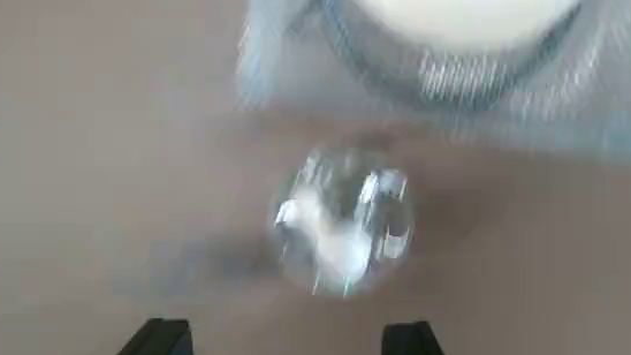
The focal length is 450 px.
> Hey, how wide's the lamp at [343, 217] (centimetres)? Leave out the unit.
9
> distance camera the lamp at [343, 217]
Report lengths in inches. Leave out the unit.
11
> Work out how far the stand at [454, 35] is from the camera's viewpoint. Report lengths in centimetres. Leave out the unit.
13
